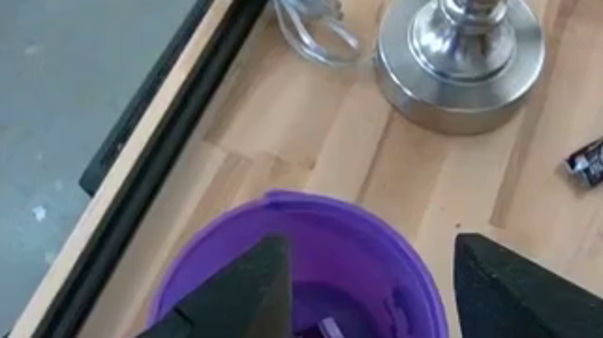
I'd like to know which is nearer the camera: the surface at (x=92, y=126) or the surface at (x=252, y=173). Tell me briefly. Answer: It looks like the surface at (x=252, y=173) is nearer.
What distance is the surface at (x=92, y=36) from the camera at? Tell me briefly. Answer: I'd say 1515 mm.
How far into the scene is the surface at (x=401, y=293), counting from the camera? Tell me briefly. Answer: Close to 340 mm.
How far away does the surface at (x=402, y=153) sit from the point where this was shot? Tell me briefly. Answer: About 458 mm.
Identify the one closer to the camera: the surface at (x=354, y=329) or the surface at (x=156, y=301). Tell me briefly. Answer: The nearer one is the surface at (x=156, y=301).
